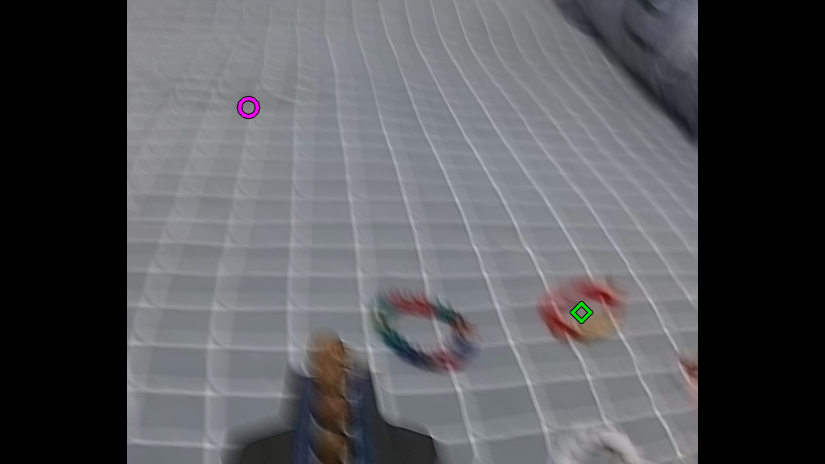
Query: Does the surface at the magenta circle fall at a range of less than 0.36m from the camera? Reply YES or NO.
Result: NO
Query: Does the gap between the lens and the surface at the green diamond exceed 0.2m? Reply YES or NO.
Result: YES
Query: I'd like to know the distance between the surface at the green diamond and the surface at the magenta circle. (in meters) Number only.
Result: 0.432
